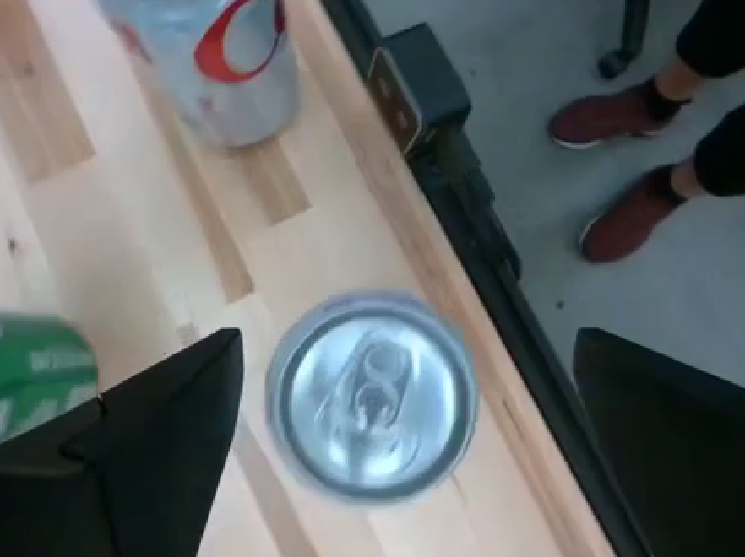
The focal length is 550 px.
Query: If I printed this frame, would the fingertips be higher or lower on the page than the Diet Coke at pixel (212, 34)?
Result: lower
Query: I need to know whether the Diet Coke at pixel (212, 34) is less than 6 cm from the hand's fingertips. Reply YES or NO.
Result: NO
